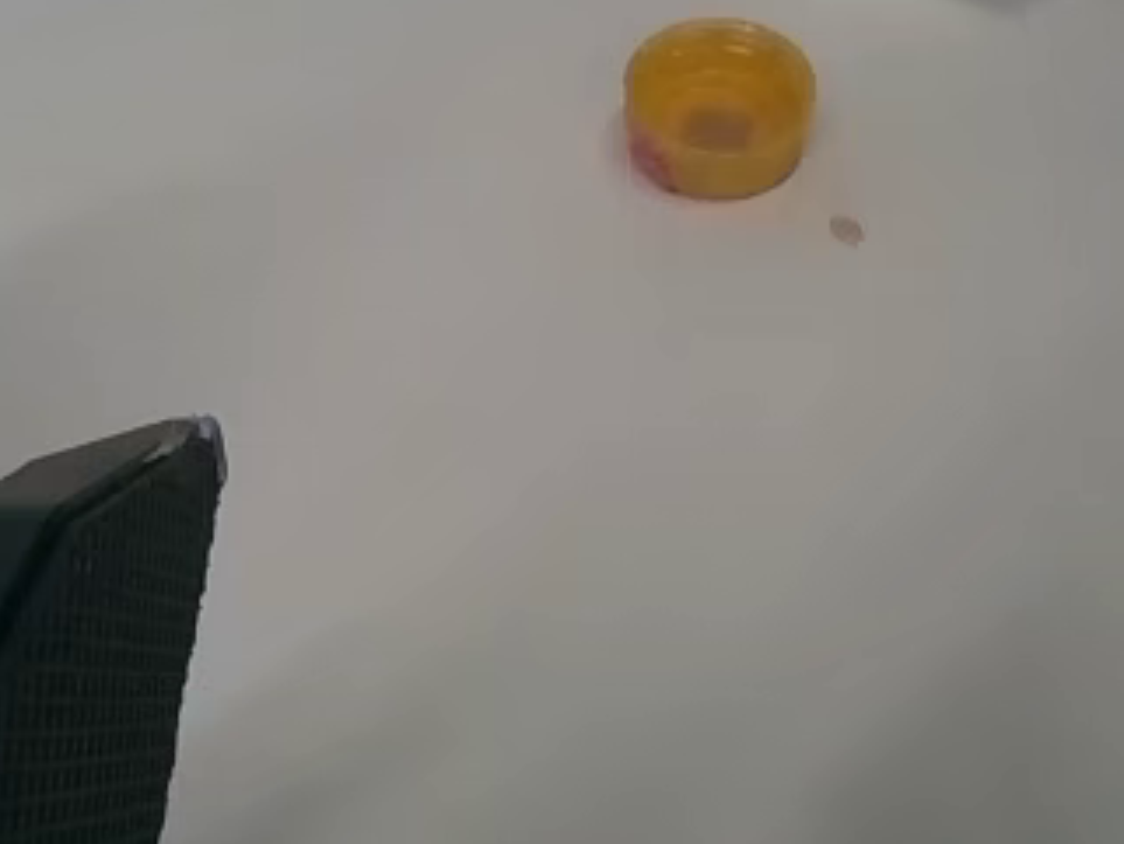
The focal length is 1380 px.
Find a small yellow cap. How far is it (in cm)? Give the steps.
Location: (723, 89)
Opposite edges: (625, 108), (810, 108)
Span in the image = 810 - 625 = 185 px
True span ~ 2.8 cm
Depth = focal length * true span / span in the image = 1380 * 2.8 / 185 = 20.9 cm
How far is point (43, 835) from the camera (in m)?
0.069
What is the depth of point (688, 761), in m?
0.147
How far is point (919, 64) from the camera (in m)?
0.232
